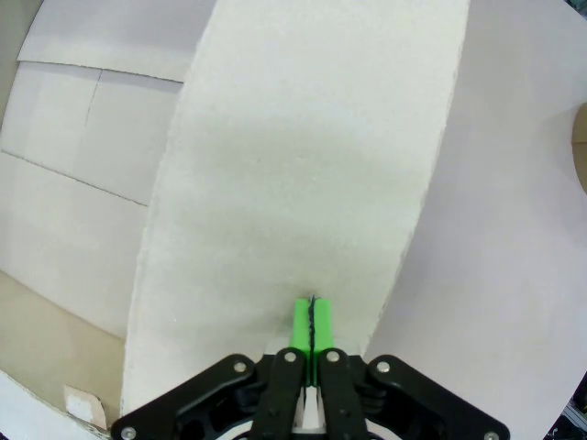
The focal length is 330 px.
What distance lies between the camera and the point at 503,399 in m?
0.26

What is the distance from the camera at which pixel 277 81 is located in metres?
0.13

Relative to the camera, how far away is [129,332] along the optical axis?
0.478 ft

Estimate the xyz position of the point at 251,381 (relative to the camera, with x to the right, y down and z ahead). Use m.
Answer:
(-0.014, 0.050, 0.099)

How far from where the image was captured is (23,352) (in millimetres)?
177

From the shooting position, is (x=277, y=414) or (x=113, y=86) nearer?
(x=277, y=414)

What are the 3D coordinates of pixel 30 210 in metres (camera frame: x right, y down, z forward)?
(-0.249, -0.017, 0.239)

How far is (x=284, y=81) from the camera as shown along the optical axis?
0.13 m

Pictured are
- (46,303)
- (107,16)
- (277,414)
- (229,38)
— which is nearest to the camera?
(277,414)

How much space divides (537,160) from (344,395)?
26.7 cm

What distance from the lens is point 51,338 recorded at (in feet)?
0.69

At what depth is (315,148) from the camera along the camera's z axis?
0.13m

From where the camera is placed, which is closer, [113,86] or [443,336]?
[113,86]

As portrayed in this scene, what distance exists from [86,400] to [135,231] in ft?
0.44

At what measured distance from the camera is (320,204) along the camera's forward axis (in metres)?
0.14

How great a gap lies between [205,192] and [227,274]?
3.6 cm

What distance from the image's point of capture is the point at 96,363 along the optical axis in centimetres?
21.1

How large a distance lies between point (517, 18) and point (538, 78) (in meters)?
0.06

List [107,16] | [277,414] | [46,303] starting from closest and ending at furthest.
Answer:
[277,414] → [107,16] → [46,303]

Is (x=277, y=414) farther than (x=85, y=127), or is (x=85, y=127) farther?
(x=85, y=127)

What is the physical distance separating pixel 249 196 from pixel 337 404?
8.7cm

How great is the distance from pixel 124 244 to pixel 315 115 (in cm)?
19.4

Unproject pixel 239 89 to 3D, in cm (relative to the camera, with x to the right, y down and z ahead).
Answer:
(-2.3, -5.8, 12.8)
